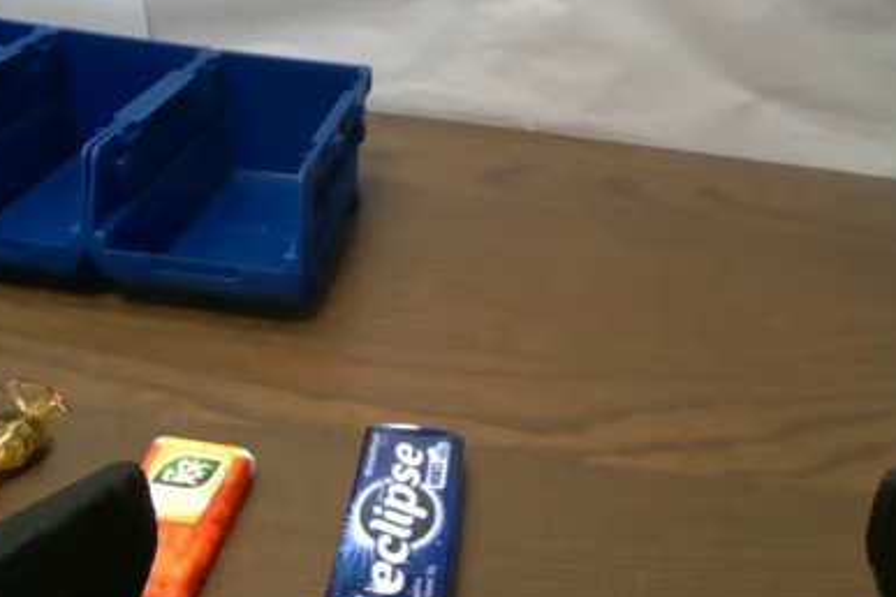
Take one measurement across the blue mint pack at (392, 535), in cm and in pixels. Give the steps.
Physical span ≈ 3.8 cm
Edge pixels: (343, 530), (458, 543)
Span in the image = √((458 - 343)² + (543 - 530)²) = 116 px
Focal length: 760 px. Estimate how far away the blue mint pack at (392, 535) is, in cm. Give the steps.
Depth = focal length × physical span / span in the image = 760 × 3.8 / 116 = 24.9 cm
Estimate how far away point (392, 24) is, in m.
0.566
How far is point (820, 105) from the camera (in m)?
0.601
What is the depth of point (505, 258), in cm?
45.4
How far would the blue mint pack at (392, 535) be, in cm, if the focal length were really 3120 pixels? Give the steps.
Depth = focal length × physical span / span in the image = 3120 × 3.8 / 116 = 102.2 cm
